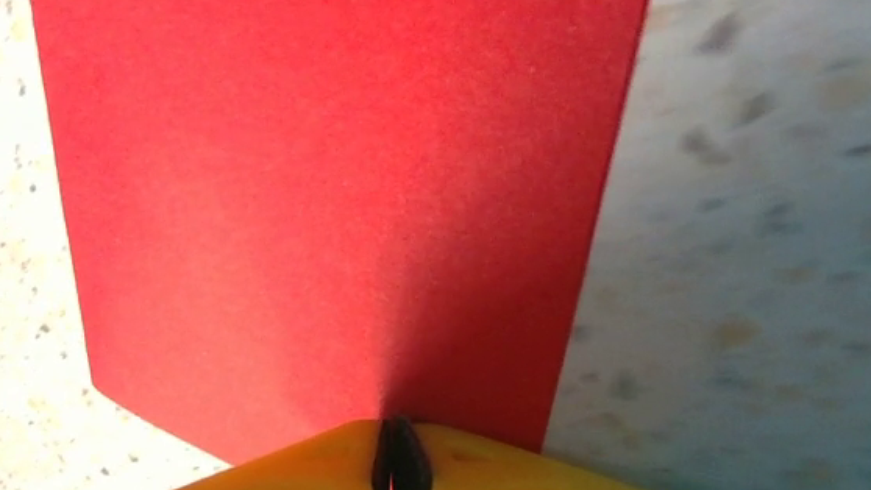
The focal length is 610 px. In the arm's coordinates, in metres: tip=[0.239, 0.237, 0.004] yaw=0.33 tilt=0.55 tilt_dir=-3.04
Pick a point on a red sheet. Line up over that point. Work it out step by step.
Red sheet: at (344, 124)
Where the gripper would land: (401, 450)
Offset right in the picture ≈ -0.007 m
Offset up in the picture ≈ 0.050 m
Picture right, in the arm's axes = (cos(yaw), sin(yaw)) = (cos(0.33), sin(0.33)) = (0.946, 0.324)
Picture up, in the arm's axes = (-sin(yaw), cos(yaw)) = (-0.324, 0.946)
Move = offset right × picture right + offset up × picture up = -0.007 × (0.946, 0.324) + 0.050 × (-0.324, 0.946) = (-0.023, 0.045) m
Goal = tip + move = (0.239, 0.237) + (-0.023, 0.045) = (0.216, 0.282) m
Distance to move = √((-0.023)² + 0.045²) = 0.051 m
Lined up before the move (within 0.02 m)? 0.051 ≥ 0.02, so no
